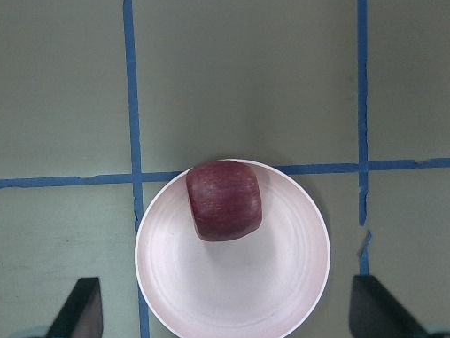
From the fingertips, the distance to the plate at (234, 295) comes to 29.9 cm.
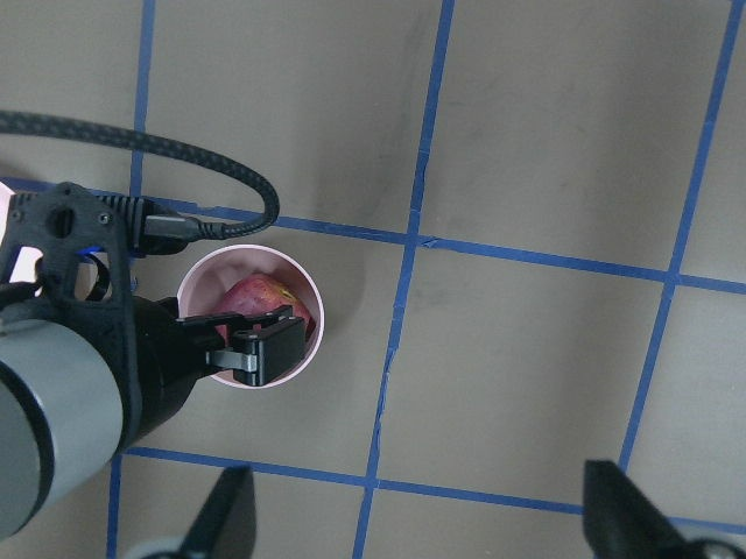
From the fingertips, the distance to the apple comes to 29.7 cm.
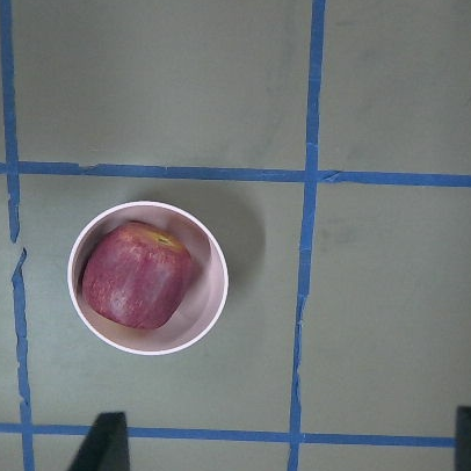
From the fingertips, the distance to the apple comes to 25.5 cm.
